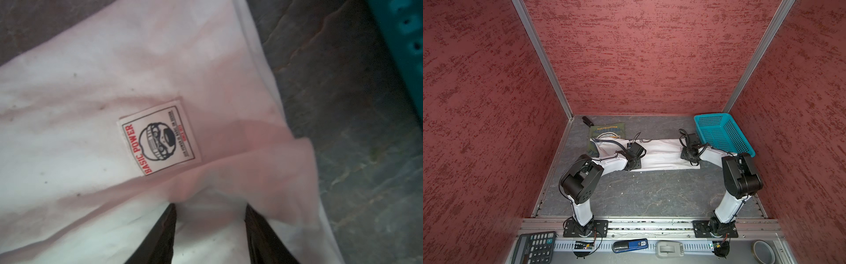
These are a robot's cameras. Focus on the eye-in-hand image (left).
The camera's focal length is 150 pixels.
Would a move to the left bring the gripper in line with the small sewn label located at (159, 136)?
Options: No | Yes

Yes

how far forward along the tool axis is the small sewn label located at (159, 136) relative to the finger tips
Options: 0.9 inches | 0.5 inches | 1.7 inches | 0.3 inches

0.9 inches

